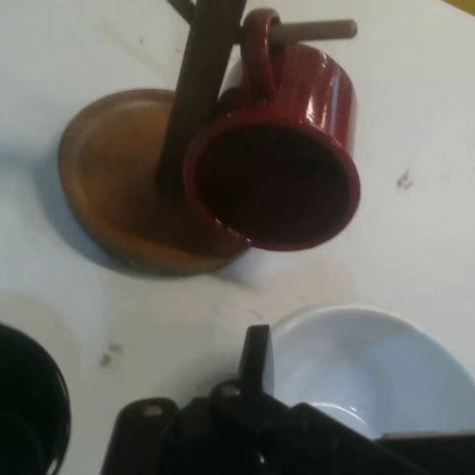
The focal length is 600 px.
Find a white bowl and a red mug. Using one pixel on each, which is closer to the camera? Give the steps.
White bowl: at (367, 368), depth: about 35.0 cm
Red mug: at (270, 177), depth: about 39.1 cm
Comparison: 35.0 < 39.1
Closer to the camera: white bowl
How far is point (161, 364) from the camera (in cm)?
34.7
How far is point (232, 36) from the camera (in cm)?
30.7
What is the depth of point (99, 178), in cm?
38.8
